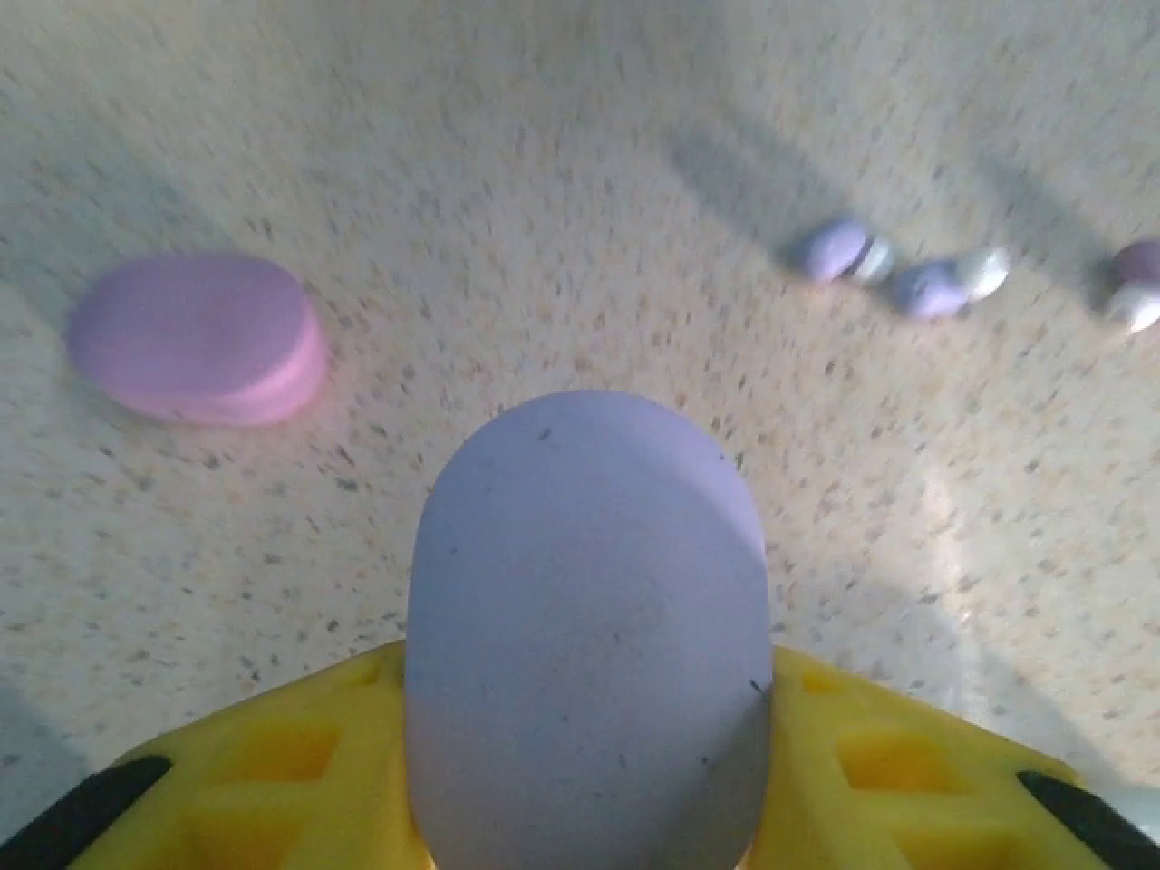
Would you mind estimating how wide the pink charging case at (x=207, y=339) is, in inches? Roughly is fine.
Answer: 2
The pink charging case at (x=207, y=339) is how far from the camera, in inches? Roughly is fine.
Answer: 7
